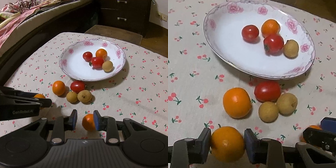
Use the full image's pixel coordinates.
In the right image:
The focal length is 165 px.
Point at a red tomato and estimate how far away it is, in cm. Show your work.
Pixel: (267, 91)
Edge pixels: (253, 92), (281, 90)
Size in pixels = √((281 − 253)² + (92 − 90)²) = 28 px
Real size ≈ 3.7 cm
Distance = focal length × real size ÷ size in pixels = 165 × 3.7 ÷ 28 = 21.8 cm
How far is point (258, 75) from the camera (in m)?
0.197
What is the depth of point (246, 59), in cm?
24.3
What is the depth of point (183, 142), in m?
0.101
